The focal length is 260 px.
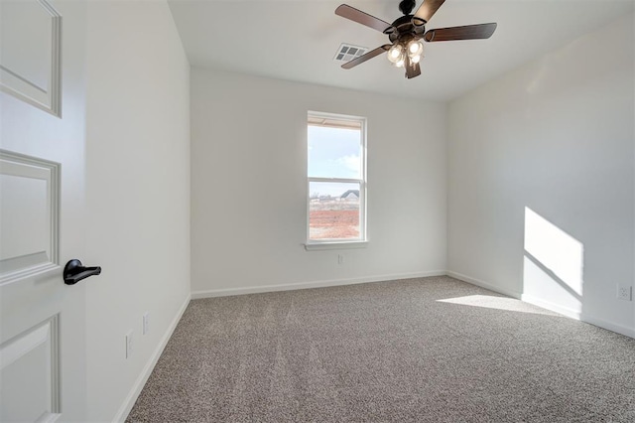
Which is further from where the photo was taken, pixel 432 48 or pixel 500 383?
pixel 432 48

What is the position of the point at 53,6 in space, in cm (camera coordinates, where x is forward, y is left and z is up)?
(64, 66, 51)

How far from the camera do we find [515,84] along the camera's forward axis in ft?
10.1

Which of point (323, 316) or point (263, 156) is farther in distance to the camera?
point (263, 156)

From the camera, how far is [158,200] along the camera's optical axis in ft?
6.09

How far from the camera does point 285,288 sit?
3350mm

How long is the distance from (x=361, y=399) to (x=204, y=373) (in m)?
1.01

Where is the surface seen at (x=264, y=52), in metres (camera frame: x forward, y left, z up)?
(2.73, 0.56, 1.68)

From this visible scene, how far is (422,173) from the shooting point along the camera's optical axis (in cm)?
399

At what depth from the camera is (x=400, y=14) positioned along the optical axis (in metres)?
2.19

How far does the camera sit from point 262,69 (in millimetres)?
3055

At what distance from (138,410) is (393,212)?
3.39m

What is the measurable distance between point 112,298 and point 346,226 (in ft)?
9.32

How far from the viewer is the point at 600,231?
2.37 m

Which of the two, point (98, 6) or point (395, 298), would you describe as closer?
point (98, 6)

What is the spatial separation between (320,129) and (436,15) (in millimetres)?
1773

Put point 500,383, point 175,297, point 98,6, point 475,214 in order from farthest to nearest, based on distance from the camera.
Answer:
point 475,214 > point 175,297 > point 500,383 > point 98,6

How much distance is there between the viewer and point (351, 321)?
2473mm

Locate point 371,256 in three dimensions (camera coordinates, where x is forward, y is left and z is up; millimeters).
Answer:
(3740, -781, -652)

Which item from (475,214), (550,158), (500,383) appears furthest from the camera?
(475,214)

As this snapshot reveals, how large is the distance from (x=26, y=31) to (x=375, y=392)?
78.8 inches

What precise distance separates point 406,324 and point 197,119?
10.3 ft

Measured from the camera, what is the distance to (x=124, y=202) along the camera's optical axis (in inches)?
53.4
